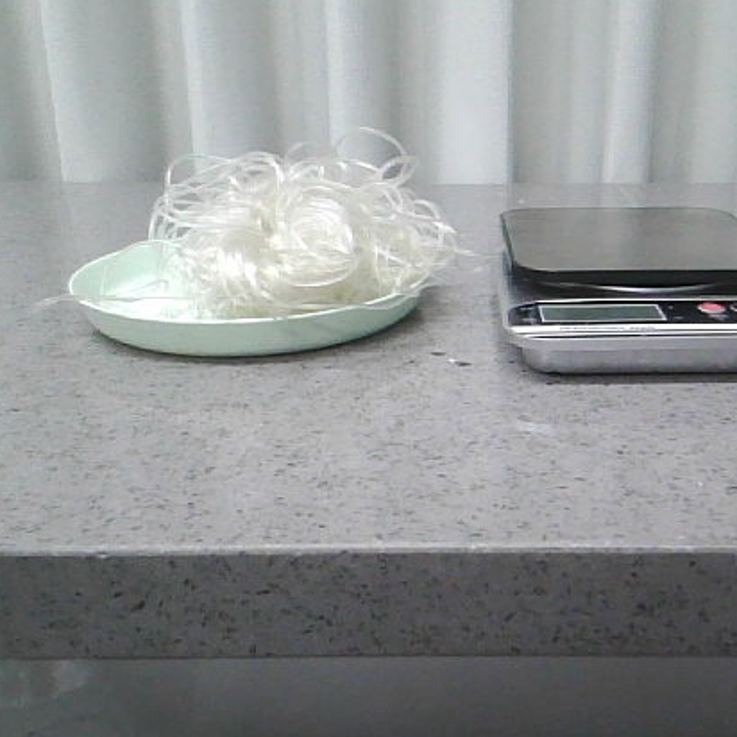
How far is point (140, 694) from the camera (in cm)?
29.9
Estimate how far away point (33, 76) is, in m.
0.896
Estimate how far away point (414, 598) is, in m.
0.264
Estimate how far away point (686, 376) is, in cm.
37.4
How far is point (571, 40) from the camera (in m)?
0.870
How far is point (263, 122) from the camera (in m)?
0.874
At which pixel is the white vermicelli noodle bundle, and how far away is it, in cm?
(337, 222), 39.6 cm
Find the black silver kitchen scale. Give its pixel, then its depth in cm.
(594, 290), 42.0 cm
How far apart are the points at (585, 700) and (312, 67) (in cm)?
74.8
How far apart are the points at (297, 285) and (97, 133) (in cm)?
57.5
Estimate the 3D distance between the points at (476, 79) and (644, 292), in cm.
48.3
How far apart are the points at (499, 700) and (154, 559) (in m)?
0.124
